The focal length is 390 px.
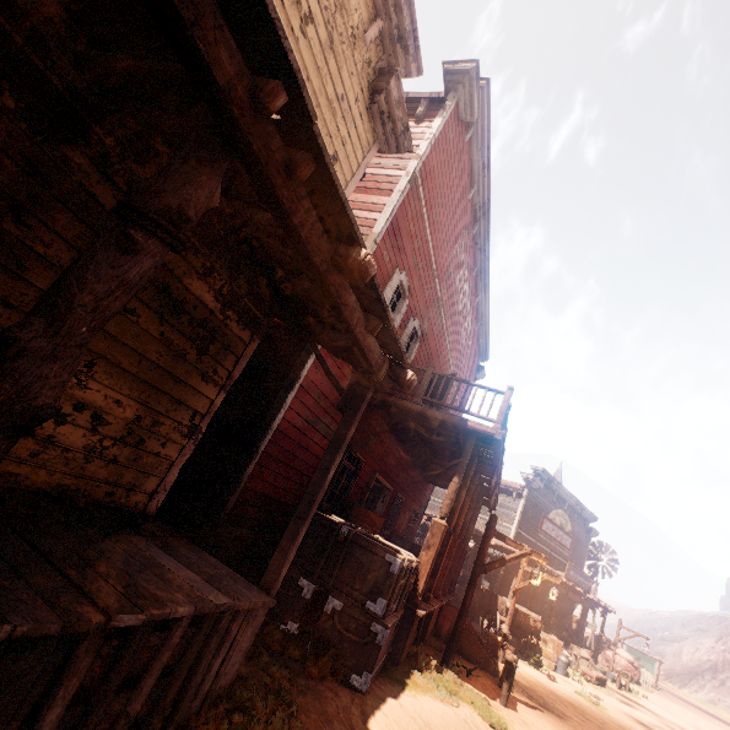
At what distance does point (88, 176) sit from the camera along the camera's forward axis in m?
3.22

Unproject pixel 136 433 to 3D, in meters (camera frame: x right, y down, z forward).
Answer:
(-2.46, 0.74, 4.25)

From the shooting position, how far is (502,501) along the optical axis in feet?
76.0

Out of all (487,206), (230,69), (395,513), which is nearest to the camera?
(230,69)

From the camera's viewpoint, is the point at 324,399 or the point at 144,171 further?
the point at 324,399

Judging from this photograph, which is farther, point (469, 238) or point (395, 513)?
point (395, 513)

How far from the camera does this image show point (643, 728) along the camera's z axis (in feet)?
43.0

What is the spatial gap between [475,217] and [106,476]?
43.0 feet

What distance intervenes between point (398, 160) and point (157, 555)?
865 centimetres

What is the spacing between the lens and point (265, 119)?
204cm

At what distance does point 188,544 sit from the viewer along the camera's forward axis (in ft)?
13.9

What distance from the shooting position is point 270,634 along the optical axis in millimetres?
5453

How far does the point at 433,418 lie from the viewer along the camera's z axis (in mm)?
9055

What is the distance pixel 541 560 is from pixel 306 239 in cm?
962

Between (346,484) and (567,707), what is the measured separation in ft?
28.3

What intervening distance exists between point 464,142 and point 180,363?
9.96 metres

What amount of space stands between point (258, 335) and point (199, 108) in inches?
122

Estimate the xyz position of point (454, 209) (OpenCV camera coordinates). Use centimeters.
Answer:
(265, -459, 1158)

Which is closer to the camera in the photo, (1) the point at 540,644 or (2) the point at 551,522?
(1) the point at 540,644

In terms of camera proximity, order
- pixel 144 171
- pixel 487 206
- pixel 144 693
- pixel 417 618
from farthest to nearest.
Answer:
pixel 487 206 > pixel 417 618 > pixel 144 171 > pixel 144 693

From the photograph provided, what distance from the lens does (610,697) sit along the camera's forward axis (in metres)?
16.3

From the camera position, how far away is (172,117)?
294 cm

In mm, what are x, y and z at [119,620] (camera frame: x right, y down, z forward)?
(-1374, 1432, 2201)
